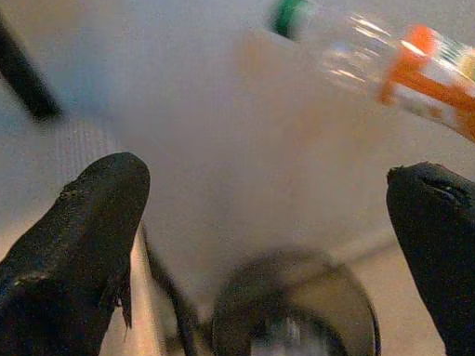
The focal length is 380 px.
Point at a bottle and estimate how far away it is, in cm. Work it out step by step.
Position in the image: (473, 90)
Edge pixels: (387, 104), (417, 25)
Size in the image = sqrt((417 - 387)^2 + (104 - 25)^2) = 85 px
Actual size ≈ 5.3 cm
Distance from the camera = focal length * actual size / size in the image = 380 * 5.3 / 85 = 23.7 cm
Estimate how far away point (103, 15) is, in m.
0.30
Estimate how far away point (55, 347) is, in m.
0.06
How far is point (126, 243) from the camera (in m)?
0.09
